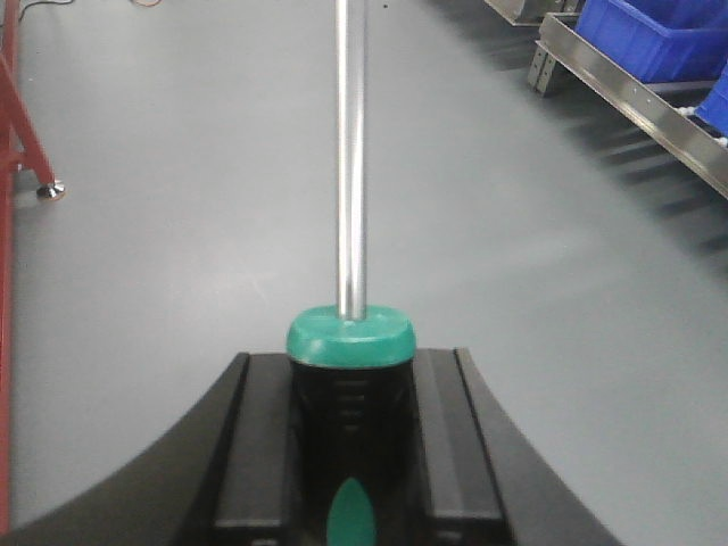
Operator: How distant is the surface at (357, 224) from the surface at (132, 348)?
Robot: roughly 4.5ft
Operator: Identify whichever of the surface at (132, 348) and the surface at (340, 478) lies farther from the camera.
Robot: the surface at (132, 348)
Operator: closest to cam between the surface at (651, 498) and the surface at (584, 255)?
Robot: the surface at (651, 498)
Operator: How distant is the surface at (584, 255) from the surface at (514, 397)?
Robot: roughly 1.8ft
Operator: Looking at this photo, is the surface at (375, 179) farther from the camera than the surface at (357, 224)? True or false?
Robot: true
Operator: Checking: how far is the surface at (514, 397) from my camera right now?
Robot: roughly 4.4ft
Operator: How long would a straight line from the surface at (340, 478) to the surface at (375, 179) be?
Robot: roughly 5.4ft
